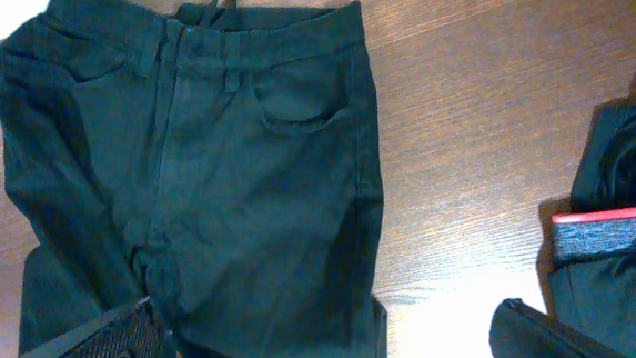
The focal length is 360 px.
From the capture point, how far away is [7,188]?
36.3 cm

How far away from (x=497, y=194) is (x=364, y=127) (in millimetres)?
160

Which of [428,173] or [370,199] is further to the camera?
[428,173]

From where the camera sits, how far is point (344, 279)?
33.9cm

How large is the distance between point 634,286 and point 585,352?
366 millimetres

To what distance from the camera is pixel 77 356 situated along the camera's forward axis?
0.066 metres

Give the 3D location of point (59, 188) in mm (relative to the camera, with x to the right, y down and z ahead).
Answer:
(-269, 10, 377)

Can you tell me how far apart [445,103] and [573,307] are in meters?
0.242

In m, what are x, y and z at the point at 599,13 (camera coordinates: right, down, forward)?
(0.298, -0.174, 0.373)

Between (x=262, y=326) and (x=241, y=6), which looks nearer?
(x=262, y=326)

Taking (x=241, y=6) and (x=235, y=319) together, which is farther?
(x=241, y=6)

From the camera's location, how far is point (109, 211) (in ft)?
1.276

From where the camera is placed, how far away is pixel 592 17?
14.71 inches

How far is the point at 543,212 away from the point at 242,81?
0.346 metres

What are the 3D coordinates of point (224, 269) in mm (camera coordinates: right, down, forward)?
(-96, 93, 371)

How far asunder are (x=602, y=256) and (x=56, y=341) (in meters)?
0.426

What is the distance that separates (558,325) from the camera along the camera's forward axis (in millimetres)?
73

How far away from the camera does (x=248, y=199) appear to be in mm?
375

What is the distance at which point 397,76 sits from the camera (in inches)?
15.34

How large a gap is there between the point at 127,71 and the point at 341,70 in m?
0.225

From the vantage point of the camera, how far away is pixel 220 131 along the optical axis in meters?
0.381
